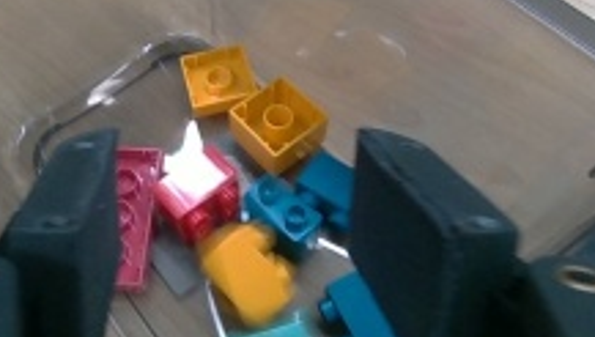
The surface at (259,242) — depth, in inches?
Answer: 9 in
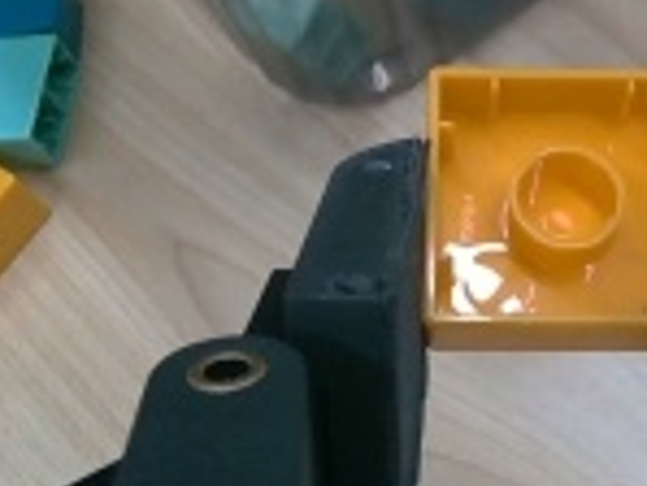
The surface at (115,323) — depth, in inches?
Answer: 9 in
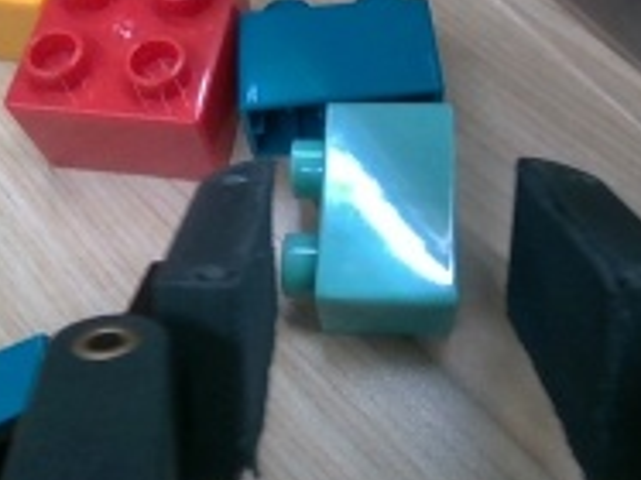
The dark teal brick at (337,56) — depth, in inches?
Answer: 5 in
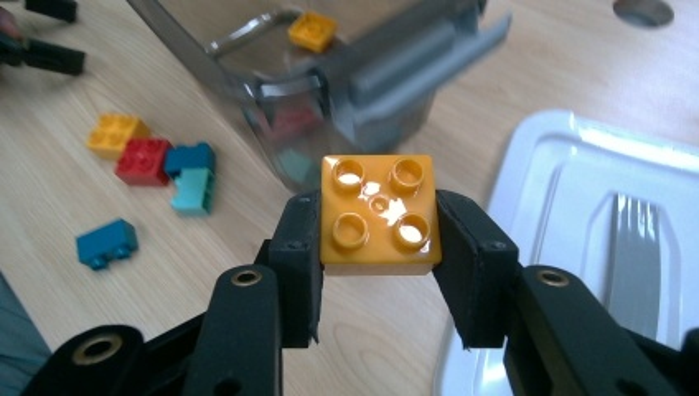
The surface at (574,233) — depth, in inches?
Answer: 9 in
